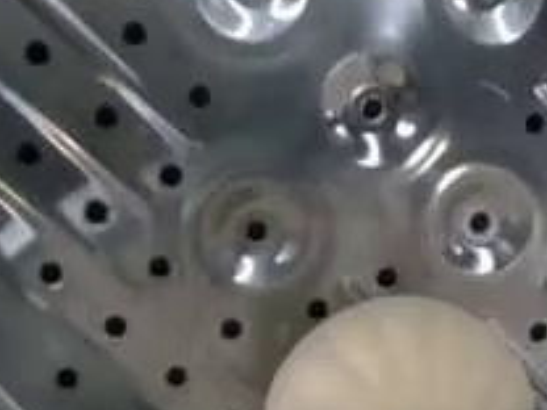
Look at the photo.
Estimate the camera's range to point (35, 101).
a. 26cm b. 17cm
a
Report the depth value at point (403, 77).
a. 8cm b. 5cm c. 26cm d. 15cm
c
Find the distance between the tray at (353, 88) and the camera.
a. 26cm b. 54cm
a
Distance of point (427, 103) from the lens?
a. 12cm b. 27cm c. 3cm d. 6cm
b
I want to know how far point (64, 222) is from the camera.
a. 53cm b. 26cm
b
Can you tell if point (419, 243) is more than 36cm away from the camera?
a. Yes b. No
b
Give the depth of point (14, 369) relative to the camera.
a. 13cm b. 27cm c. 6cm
b
